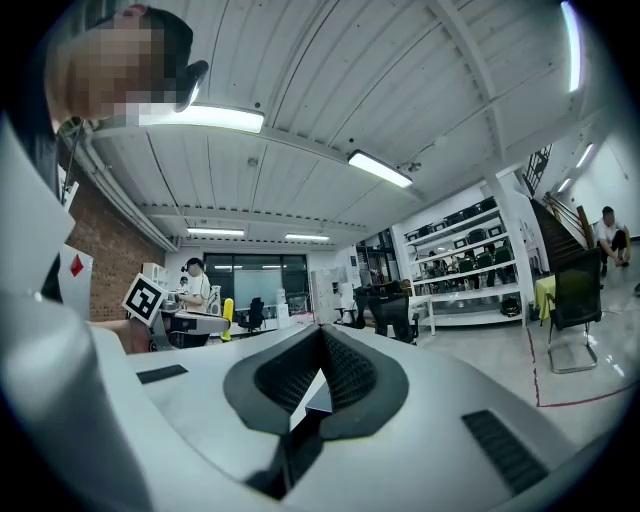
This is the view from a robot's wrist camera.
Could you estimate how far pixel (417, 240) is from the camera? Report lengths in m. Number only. 2.84
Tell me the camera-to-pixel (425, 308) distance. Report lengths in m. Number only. 2.96
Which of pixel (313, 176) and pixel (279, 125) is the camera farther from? pixel (313, 176)
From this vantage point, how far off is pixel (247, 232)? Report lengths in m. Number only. 4.06
